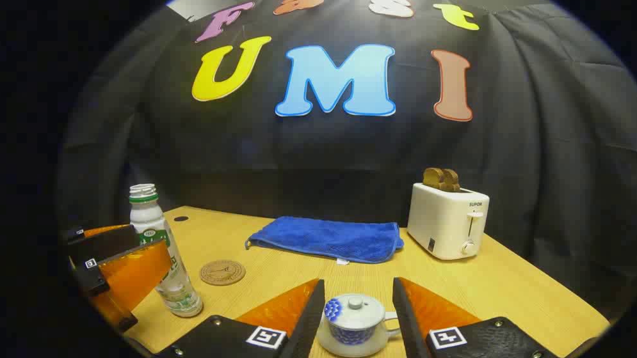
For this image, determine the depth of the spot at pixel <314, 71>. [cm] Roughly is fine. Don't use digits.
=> sixty centimetres
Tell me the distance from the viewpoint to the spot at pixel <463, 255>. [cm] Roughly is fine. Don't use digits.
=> thirty-two centimetres
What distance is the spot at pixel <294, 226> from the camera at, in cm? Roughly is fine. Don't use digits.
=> fifty-two centimetres
